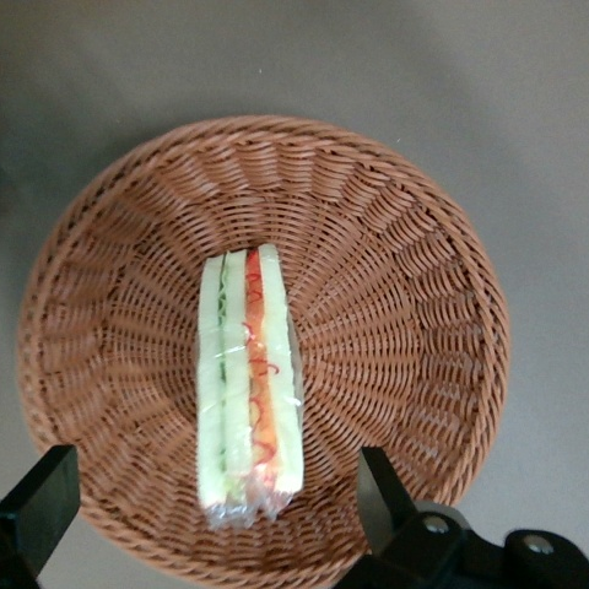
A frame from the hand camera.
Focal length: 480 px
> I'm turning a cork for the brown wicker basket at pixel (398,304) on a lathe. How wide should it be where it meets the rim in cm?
around 27.2 centimetres
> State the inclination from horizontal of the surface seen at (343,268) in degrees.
around 7°
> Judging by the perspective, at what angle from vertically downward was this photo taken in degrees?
around 9°
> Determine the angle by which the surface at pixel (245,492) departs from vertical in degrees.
around 80°
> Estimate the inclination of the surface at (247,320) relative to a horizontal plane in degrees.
around 47°
